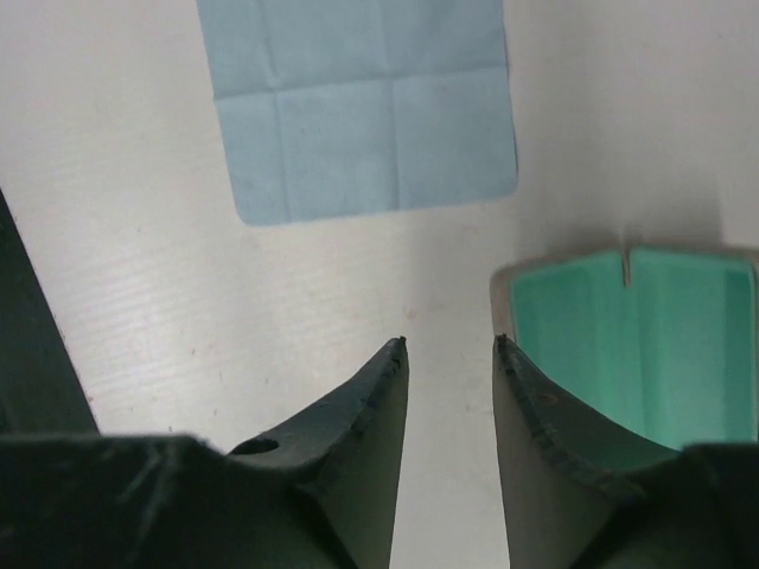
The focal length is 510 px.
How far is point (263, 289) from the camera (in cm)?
26.2
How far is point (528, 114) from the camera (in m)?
0.236
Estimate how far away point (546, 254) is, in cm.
24.9
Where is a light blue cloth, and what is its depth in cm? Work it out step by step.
Position in the image: (359, 83)
Edge pixels: (219, 113), (508, 85)
Size in pixels = √((508 - 219)² + (113 - 85)²) = 290 px
Real size ≈ 13.8 cm
Depth = focal length · real size / size in pixels = 510 · 13.8 / 290 = 24.3 cm
